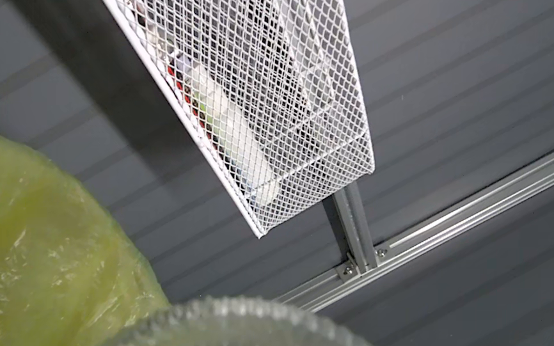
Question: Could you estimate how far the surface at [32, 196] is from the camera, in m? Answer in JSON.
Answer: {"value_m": 0.16}

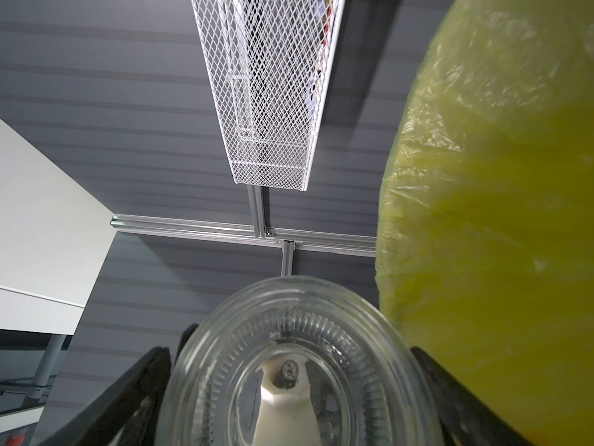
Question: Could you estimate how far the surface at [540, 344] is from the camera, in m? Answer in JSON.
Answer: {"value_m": 0.15}

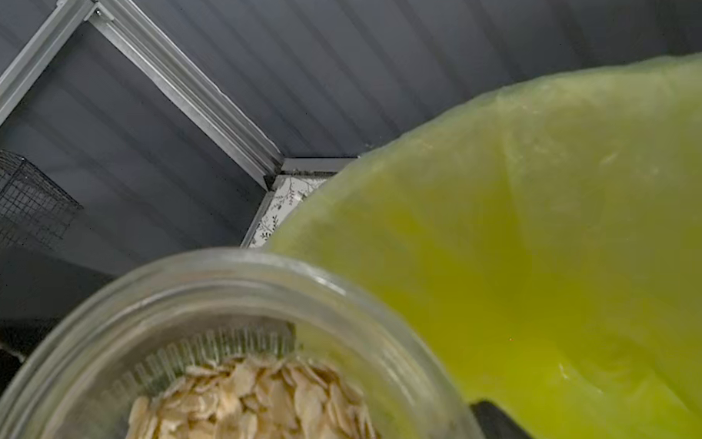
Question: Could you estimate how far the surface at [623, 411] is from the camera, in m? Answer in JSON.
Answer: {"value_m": 0.24}

